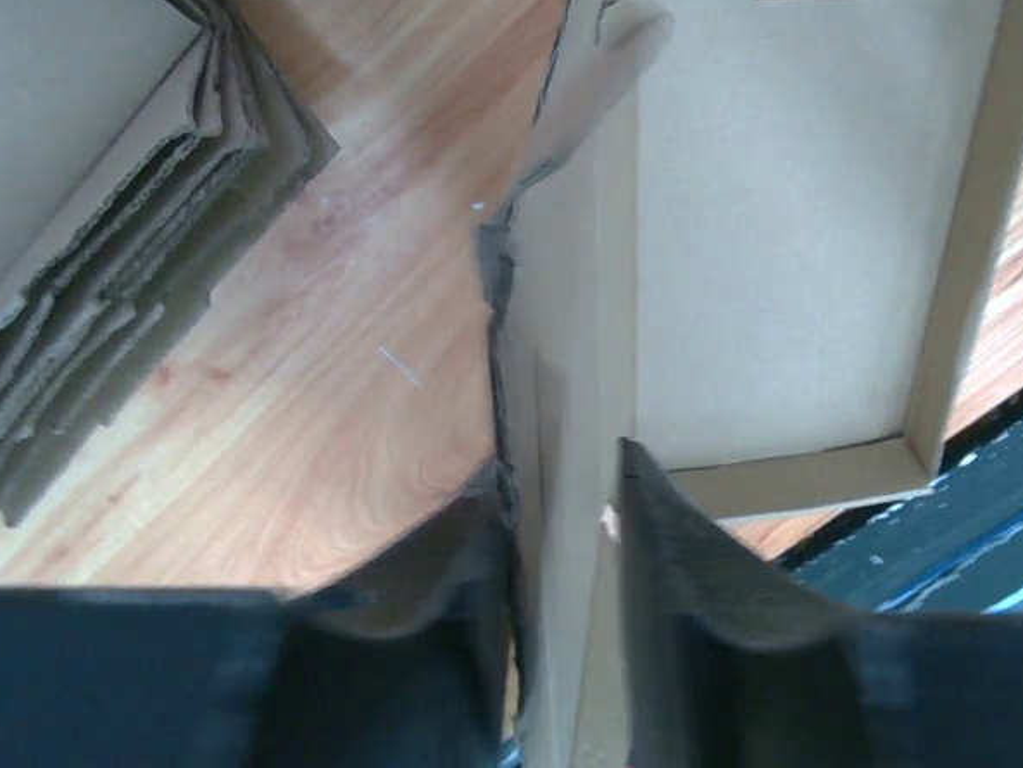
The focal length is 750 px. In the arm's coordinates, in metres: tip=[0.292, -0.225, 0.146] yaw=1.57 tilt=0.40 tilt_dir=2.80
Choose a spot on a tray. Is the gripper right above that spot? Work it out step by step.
Tray: pixel (784, 268)
Spot straight below the gripper: (521, 227)
Gap right in the picture ≈ 0.100 m
Gap up in the picture ≈ -0.020 m
Picture right, in the arm's axes = (cos(yaw), sin(yaw)) = (cos(1.57), sin(1.57)) = (0.001, 1.000)
Picture up, in the arm's axes = (-sin(yaw), cos(yaw)) = (-1.000, 0.001)
Move = gap right × picture right + gap up × picture up = 0.100 × (0.001, 1.000) + (-0.020) × (-1.000, 0.001) = (0.020, 0.100) m
Target = tip + move = (0.292, -0.225) + (0.020, 0.100) = (0.312, -0.125) m
Distance to move = √(0.020² + 0.100²) = 0.102 m
Lined up (within 0.02 m)? 0.102 ≥ 0.02, so no
